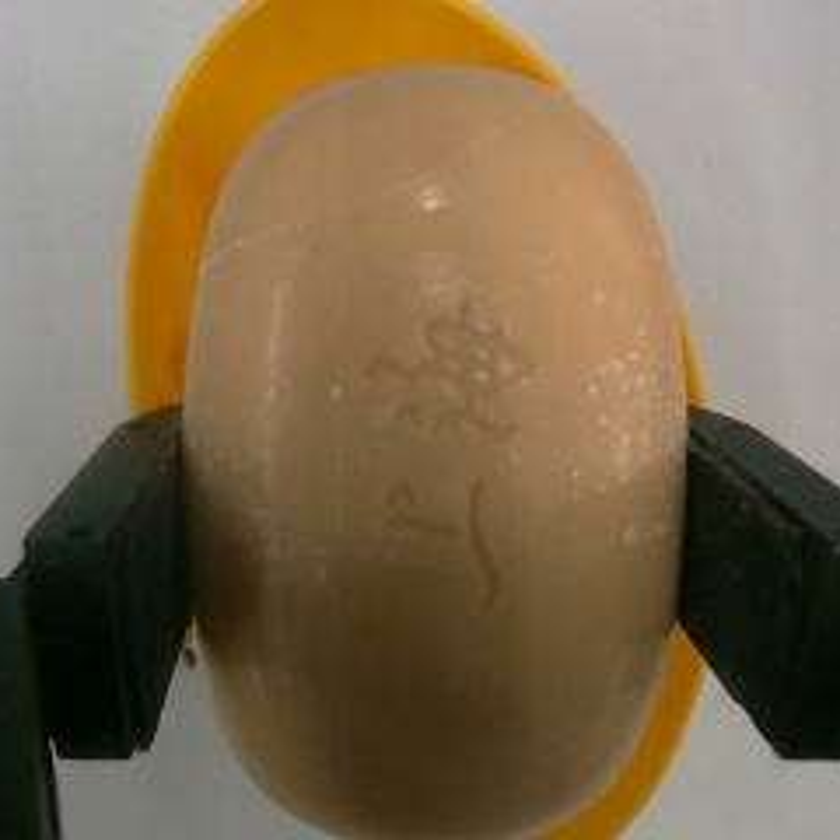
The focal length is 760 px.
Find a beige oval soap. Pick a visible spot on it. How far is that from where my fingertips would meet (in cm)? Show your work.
Where the fingertips would meet: pixel (426, 463), depth ≈ 11.2 cm
Beige oval soap: pixel (435, 411), depth ≈ 7.4 cm
Forward = object depth − fingertip depth = 7.4 − 11.2 = -3.8 cm
Right of the fingertips ≈ -0.2 cm
Down from the fingertips ≈ -0.7 cm
Total distance = √(forward² + right² + down²) = √((-3.8)² + (-0.2)² + (-0.7)²) = 3.9 cm
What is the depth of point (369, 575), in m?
0.076
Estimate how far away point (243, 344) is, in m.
0.078
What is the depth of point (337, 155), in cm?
7.8
